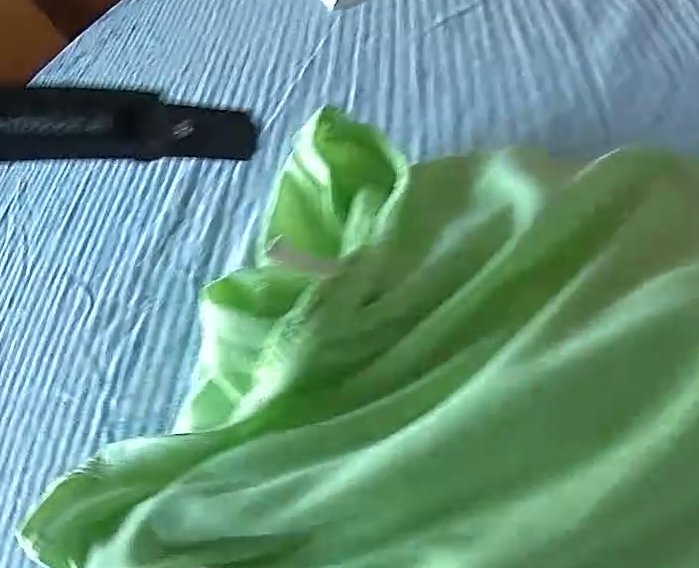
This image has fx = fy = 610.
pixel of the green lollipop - green lollipop not visible
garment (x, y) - (609, 404)
